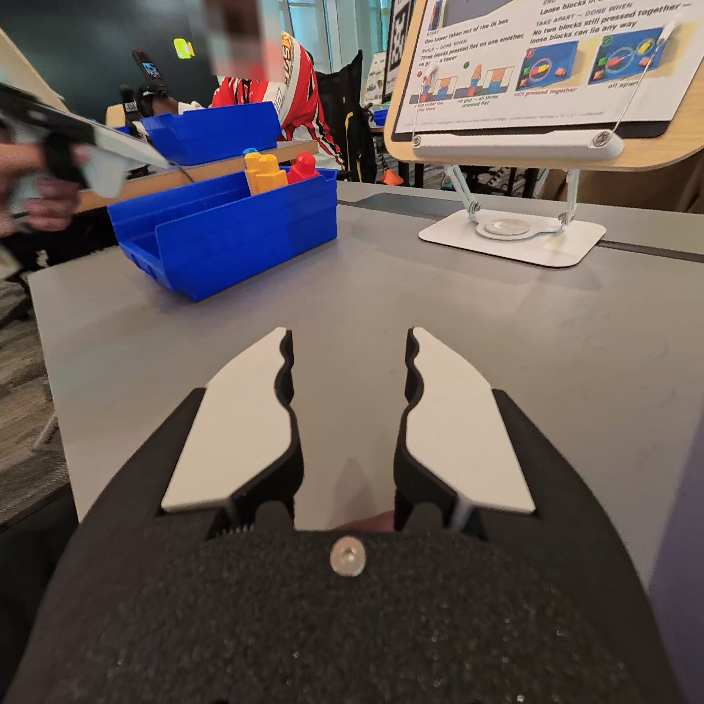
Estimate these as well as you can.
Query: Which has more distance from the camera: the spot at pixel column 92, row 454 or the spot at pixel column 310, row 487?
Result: spot at pixel column 92, row 454
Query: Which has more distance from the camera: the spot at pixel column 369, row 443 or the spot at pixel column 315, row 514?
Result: spot at pixel column 369, row 443
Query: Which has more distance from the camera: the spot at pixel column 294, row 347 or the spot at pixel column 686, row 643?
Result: spot at pixel column 294, row 347
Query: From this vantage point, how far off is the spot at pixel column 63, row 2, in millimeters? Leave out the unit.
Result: 2375
